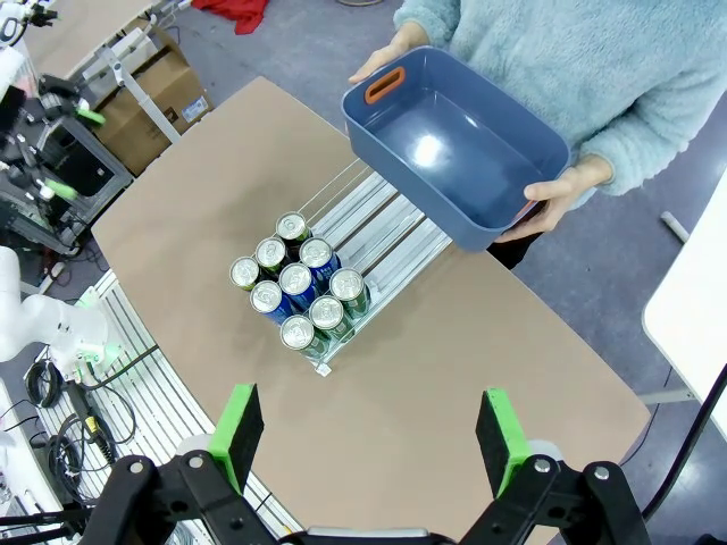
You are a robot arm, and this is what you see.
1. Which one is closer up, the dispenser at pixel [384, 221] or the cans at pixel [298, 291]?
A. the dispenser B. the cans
B
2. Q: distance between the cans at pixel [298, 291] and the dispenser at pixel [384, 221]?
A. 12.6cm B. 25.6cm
B
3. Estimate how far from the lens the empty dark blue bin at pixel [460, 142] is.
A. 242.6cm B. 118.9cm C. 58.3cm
C
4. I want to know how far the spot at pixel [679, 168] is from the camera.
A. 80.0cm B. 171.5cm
B
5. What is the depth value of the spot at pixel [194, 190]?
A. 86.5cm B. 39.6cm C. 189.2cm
A
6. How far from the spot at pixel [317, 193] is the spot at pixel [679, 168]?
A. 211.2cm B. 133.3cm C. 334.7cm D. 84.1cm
A
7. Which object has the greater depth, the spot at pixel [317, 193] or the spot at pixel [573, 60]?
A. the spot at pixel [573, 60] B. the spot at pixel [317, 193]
B
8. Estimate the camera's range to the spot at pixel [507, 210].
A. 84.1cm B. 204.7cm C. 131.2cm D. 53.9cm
D
